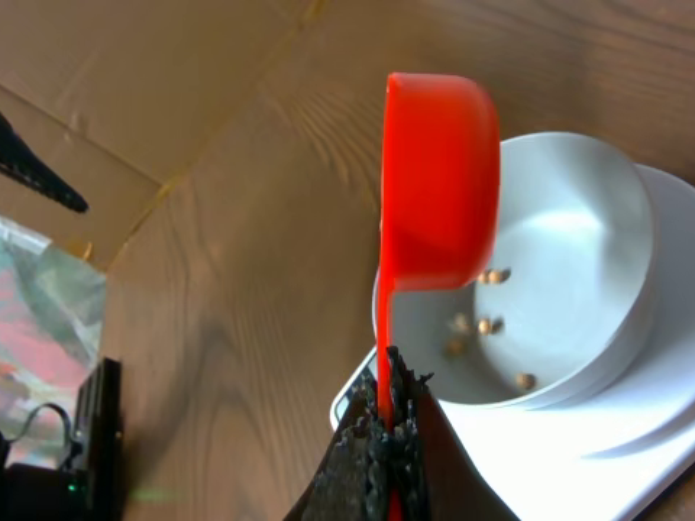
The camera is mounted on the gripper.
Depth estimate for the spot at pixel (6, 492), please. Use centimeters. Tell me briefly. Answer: Around 42.7 cm.
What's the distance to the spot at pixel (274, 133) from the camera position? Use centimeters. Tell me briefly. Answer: 66.7 cm or so.
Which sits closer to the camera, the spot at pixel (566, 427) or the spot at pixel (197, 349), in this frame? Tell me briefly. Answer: The spot at pixel (566, 427) is in front.
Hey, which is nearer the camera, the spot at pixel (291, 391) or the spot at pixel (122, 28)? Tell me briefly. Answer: The spot at pixel (291, 391) is the nearer one.
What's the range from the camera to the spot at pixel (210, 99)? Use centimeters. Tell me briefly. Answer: Roughly 86.9 cm.
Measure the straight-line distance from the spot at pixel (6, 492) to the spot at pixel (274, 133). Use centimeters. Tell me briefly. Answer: approx 49.0 cm
